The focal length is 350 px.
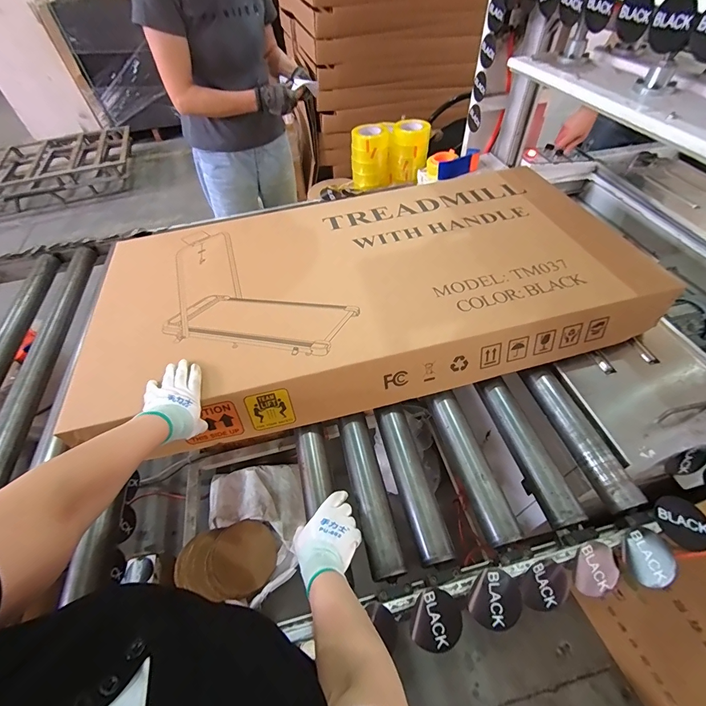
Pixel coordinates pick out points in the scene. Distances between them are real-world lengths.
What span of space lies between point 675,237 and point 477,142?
0.679m

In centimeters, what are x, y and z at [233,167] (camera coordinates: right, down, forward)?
(-43.1, -67.4, 124.6)

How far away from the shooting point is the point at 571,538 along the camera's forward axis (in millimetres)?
560

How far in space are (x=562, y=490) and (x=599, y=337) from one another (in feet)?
1.084

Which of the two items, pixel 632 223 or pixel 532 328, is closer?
pixel 532 328

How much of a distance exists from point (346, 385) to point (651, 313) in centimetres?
63.5

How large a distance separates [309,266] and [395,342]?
0.307 metres

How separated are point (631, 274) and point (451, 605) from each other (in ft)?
2.307

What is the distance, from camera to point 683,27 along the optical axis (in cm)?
55.3

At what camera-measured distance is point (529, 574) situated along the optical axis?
1.712 feet

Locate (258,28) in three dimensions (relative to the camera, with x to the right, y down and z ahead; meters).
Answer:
(-0.284, -0.974, 1.027)

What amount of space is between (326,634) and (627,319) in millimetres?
753

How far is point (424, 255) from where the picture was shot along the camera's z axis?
793 mm

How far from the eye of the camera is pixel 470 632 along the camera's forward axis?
103.2 centimetres

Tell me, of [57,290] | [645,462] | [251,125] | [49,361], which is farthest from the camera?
[251,125]

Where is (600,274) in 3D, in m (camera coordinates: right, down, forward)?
(0.508, -0.161, 0.720)

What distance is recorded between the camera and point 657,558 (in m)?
0.537

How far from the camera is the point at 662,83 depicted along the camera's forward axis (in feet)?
2.137

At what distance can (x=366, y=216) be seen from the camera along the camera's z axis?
914 mm

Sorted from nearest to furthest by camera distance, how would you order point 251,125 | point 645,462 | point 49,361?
point 645,462
point 49,361
point 251,125

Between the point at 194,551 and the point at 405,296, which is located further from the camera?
the point at 194,551

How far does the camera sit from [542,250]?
2.562 feet

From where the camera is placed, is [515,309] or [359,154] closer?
[515,309]
